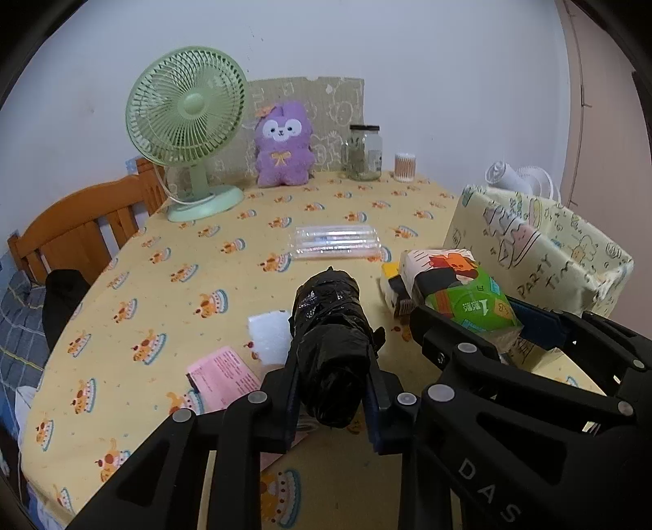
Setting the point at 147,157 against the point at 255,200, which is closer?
the point at 147,157

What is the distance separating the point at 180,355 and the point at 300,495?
145 millimetres

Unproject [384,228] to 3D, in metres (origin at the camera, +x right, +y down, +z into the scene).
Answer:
(0.081, -0.083, 0.354)

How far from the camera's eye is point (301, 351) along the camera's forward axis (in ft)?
0.338

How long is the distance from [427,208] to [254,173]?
46.0 centimetres

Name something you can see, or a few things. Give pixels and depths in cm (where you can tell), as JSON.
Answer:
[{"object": "tablecloth", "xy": [183, 261], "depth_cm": 29.6}, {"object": "white foam block", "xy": [269, 334]}]

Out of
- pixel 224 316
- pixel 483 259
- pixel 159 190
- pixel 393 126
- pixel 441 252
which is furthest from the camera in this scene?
pixel 393 126

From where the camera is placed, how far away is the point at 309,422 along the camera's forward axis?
0.132 metres

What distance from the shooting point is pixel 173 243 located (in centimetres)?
33.9

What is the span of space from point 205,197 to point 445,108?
28.68 inches

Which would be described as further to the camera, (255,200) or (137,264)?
(255,200)

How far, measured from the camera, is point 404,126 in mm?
608

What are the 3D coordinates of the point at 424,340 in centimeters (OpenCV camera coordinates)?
(4.1, 2.3, 10.0)

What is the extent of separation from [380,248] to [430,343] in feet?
0.726

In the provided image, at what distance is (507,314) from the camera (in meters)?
0.110

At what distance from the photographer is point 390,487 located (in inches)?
4.03

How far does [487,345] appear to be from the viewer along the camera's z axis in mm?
73

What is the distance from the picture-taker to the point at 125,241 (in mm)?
589
